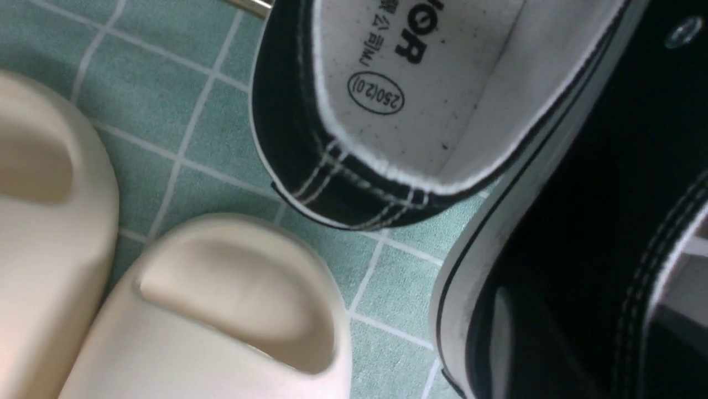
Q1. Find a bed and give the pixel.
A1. I don't see a bed.

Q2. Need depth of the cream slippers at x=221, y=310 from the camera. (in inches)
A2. 8.2 inches

